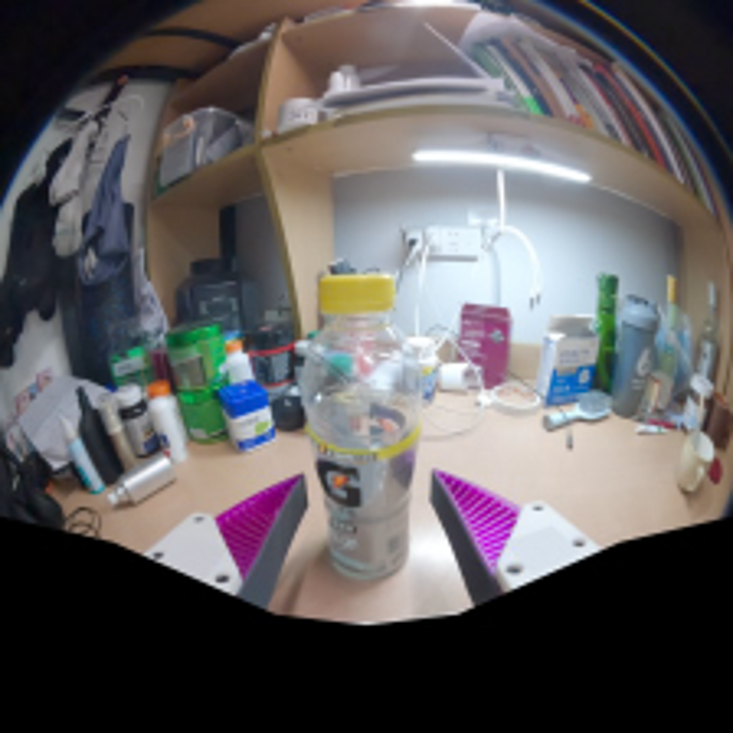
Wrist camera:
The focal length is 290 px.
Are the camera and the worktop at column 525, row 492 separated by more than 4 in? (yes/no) Yes.
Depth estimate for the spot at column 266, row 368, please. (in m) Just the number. 0.475
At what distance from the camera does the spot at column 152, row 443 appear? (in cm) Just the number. 33.3
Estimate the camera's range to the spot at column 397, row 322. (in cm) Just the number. 73.4
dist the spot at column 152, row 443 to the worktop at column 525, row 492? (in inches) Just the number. 20.5
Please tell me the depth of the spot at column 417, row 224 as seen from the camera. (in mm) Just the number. 638
